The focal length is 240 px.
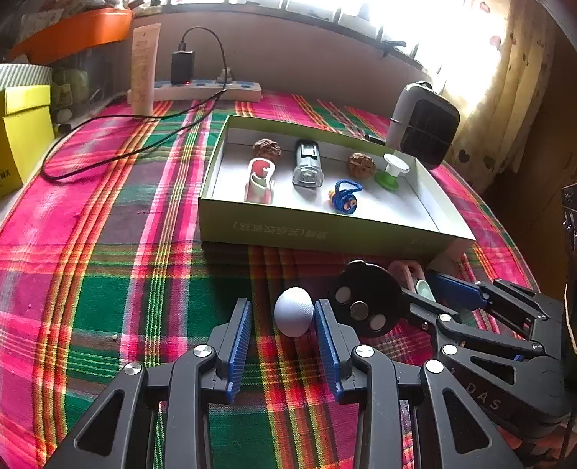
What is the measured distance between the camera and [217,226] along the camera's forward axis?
0.138 m

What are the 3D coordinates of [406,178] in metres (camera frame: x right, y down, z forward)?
(0.161, -0.078, 0.288)

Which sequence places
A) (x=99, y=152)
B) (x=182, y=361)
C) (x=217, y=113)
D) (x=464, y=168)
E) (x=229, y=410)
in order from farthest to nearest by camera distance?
(x=464, y=168) → (x=217, y=113) → (x=99, y=152) → (x=229, y=410) → (x=182, y=361)

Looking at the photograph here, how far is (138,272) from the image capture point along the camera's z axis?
12.2cm

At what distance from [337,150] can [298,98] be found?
297 mm

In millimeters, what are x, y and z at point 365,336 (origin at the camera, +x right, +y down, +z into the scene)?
(45, 58, 122)

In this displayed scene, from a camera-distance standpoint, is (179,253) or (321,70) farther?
(321,70)

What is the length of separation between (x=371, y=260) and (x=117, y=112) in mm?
437

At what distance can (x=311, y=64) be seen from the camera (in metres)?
0.482

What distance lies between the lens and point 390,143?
33.0cm

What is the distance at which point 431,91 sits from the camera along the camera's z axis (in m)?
0.262

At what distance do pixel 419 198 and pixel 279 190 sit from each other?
0.600 feet

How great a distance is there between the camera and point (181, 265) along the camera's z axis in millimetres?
133

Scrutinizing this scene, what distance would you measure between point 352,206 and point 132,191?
18.6 centimetres

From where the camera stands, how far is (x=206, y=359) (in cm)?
6.6

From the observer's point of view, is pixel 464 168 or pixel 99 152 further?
pixel 464 168

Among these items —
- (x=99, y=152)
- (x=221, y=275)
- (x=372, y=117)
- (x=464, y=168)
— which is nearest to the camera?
(x=221, y=275)

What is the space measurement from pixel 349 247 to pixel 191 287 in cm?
10.8

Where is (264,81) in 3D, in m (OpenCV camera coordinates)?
(-0.055, -0.377, 0.492)

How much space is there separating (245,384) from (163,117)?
338 millimetres

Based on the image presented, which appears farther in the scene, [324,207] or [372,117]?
[372,117]

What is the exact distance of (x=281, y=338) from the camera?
118mm

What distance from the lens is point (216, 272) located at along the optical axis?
136 millimetres
